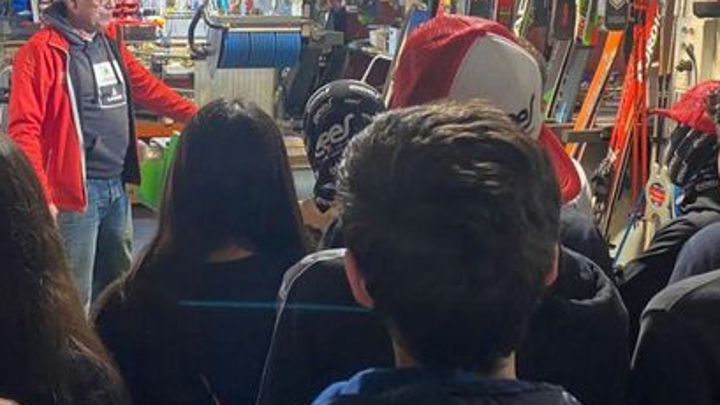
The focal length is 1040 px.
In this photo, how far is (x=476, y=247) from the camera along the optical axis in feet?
3.11

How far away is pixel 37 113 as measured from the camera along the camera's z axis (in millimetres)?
3555

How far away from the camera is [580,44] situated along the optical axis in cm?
443

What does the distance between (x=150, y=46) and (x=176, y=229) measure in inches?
226

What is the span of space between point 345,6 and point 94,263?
132 inches

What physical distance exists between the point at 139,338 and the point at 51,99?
2095 millimetres

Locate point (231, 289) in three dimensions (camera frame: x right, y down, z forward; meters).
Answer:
(-0.22, 0.15, 1.75)

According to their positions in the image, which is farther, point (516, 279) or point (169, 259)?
point (169, 259)

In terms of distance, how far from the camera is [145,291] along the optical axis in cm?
175

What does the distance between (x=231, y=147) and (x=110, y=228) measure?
233 centimetres

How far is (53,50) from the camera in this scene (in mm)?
3623

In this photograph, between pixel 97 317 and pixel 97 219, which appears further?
pixel 97 219

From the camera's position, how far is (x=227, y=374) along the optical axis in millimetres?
1752

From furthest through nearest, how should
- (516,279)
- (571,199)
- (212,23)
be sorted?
(212,23), (571,199), (516,279)

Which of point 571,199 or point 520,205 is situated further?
point 571,199

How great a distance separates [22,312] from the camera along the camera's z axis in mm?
1425

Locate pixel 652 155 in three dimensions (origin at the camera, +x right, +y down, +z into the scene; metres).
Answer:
(1.01, -0.17, 3.85)

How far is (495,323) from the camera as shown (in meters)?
0.95

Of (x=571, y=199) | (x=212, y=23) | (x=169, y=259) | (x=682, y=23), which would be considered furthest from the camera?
(x=212, y=23)

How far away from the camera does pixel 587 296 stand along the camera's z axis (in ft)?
4.75

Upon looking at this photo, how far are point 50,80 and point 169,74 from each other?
11.9ft

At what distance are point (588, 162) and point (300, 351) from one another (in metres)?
3.26

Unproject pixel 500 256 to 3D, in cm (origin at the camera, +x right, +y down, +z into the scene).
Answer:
(12, 5, 95)
